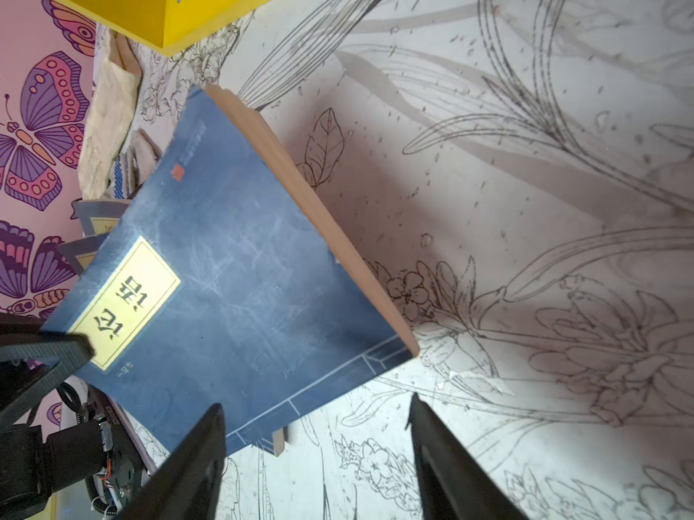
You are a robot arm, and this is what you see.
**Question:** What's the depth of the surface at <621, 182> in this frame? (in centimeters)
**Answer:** 10.6 centimeters.

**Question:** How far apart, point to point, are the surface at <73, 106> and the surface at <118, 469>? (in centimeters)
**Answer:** 58.1 centimeters.

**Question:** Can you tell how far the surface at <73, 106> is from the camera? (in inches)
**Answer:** 19.2 inches.

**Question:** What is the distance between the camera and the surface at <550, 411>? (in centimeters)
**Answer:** 11.7 centimeters.

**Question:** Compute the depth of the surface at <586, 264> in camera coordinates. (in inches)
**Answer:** 4.4 inches.

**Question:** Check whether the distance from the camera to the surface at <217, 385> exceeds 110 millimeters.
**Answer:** Yes.

